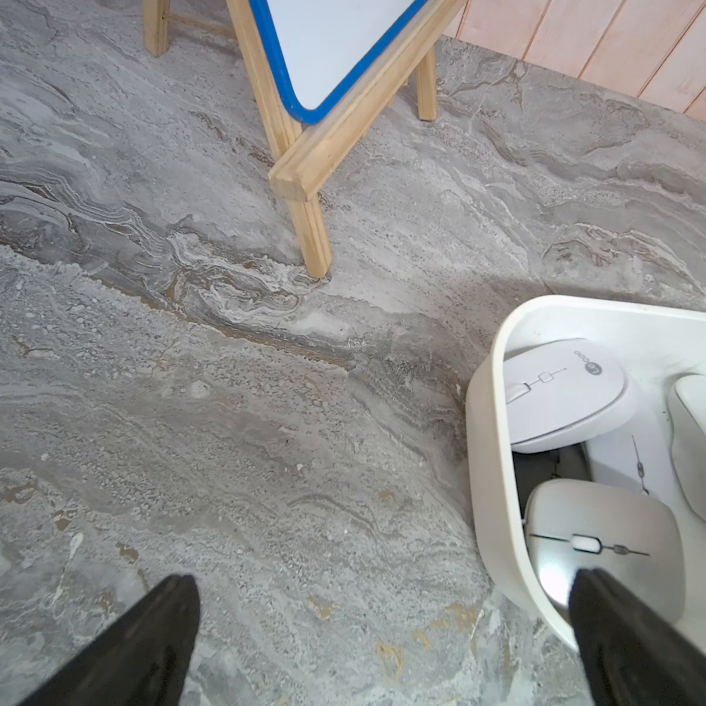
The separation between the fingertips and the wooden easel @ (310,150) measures 18 centimetres.
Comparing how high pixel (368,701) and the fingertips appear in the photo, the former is lower.
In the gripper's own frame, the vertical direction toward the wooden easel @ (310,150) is up.
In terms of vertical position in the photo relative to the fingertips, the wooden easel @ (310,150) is further up.
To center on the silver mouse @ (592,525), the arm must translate right.
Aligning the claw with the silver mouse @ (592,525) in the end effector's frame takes 10 centimetres right and 6 centimetres down.
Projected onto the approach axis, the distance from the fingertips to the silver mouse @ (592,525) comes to 7 centimetres.
